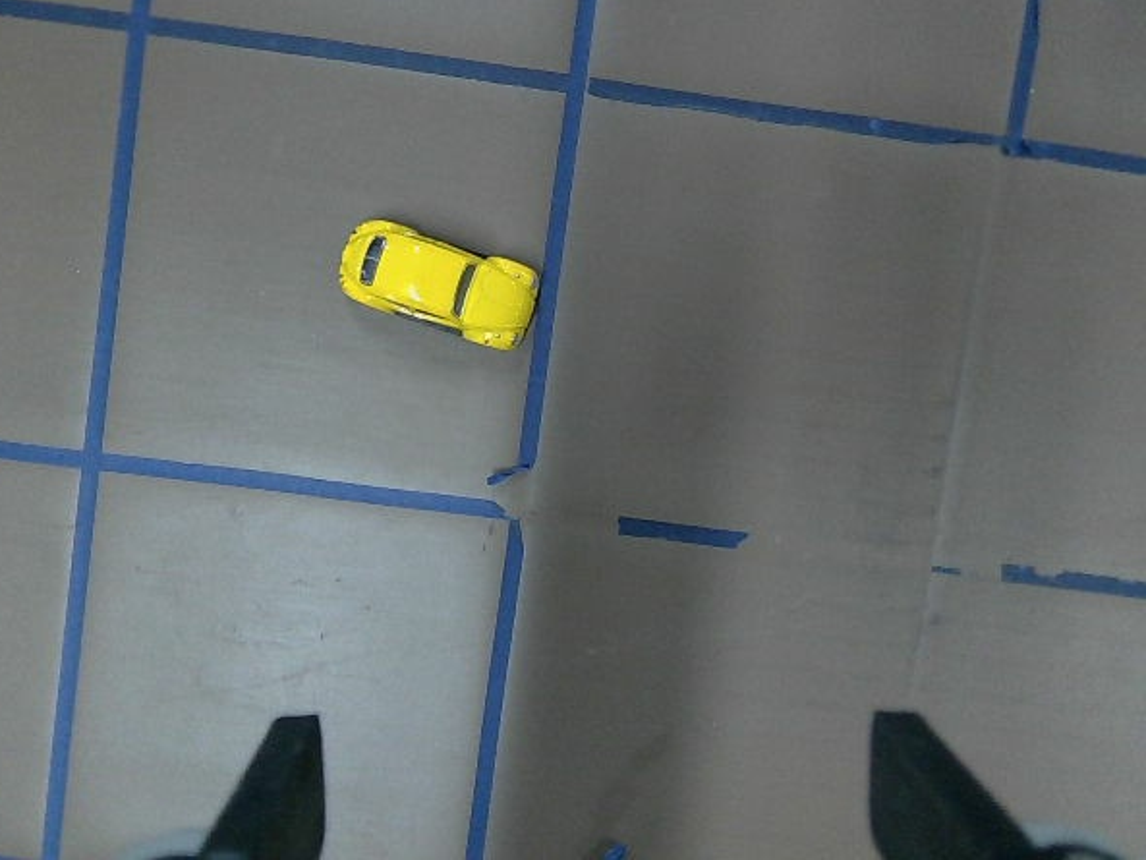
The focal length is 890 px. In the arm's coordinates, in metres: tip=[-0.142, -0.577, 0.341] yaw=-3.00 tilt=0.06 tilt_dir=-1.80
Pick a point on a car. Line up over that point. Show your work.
Car: at (401, 271)
Where the gripper would land: (542, 468)
Error right in the picture ≈ -0.073 m
Error up in the picture ≈ 0.109 m
Picture right, in the arm's axes = (cos(yaw), sin(yaw)) = (cos(-3.00), sin(-3.00)) = (-0.990, -0.141)
Picture up, in the arm's axes = (-sin(yaw), cos(yaw)) = (0.141, -0.990)
Move = error right × picture right + error up × picture up = -0.073 × (-0.990, -0.141) + 0.109 × (0.141, -0.990) = (0.088, -0.098) m
Target = tip + move = (-0.142, -0.577) + (0.088, -0.098) = (-0.054, -0.675) m
Length of the move = √(0.088² + (-0.098)²) = 0.132 m
Lined up before the move (within 0.02 m)? 0.132 ≥ 0.02, so no
